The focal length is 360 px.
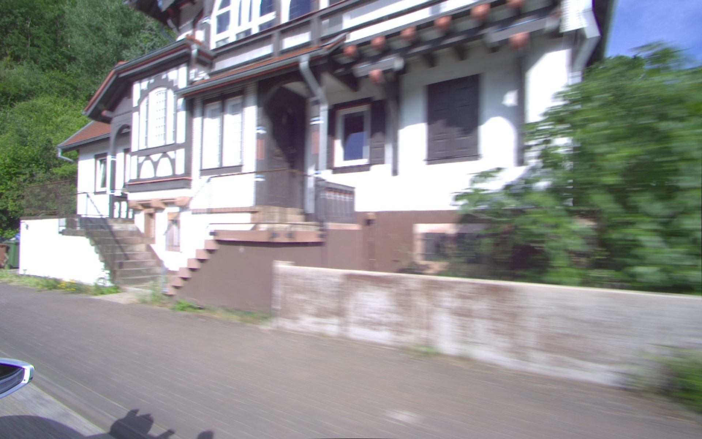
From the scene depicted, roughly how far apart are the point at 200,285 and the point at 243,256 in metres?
1.25

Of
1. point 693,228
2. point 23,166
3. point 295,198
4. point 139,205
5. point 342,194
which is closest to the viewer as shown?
point 693,228

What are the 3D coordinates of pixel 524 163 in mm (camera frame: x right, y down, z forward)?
(2971, -1036, 6177)

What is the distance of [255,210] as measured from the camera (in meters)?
7.38

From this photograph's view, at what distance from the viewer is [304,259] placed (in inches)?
242

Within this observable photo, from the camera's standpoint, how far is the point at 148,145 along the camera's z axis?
30.4 ft

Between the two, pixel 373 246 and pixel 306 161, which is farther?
pixel 306 161

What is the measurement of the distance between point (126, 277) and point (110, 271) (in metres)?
0.43

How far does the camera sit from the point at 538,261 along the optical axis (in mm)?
4964

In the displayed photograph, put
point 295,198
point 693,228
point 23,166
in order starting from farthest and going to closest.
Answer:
point 23,166, point 295,198, point 693,228

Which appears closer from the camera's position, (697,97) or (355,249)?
(697,97)

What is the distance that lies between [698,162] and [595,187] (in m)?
0.91

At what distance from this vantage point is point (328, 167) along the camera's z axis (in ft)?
27.3

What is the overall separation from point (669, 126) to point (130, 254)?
10415mm

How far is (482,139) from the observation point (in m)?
6.58

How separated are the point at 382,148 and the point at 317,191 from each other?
198 cm

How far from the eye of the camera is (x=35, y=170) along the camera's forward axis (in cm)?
2317

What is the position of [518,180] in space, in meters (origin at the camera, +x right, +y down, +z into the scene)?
(2.52, -0.65, 5.41)

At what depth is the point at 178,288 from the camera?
702 centimetres

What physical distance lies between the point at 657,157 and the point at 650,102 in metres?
0.58

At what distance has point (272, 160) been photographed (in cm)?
791

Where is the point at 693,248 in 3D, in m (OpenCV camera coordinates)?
(3.29, 0.21, 3.46)
